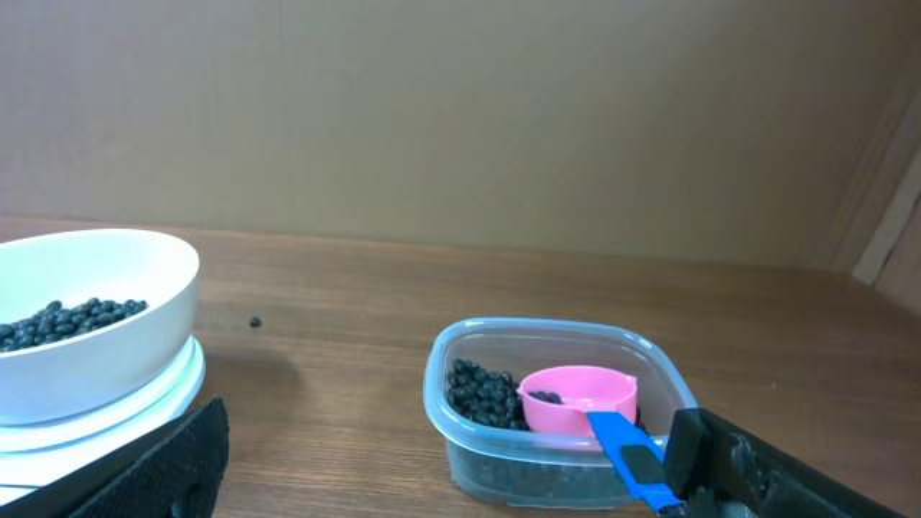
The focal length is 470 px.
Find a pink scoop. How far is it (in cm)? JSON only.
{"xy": [596, 389], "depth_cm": 32.6}
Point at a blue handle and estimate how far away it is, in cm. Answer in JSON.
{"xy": [619, 436], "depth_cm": 23.2}
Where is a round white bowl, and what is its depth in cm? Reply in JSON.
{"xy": [120, 265], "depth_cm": 36.9}
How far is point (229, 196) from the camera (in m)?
0.62
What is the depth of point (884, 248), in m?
0.60
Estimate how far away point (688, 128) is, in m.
0.57
